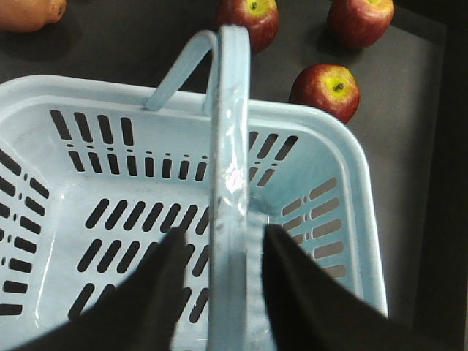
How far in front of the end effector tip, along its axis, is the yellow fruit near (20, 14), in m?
0.31
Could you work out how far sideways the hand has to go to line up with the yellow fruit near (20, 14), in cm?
left 21
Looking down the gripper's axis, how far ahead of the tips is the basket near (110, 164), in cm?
22
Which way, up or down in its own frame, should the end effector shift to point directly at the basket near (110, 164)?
down
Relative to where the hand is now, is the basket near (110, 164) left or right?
left
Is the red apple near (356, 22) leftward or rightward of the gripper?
right
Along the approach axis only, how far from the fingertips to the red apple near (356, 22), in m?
0.38
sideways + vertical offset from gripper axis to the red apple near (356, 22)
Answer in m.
right 0.17, up 0.07
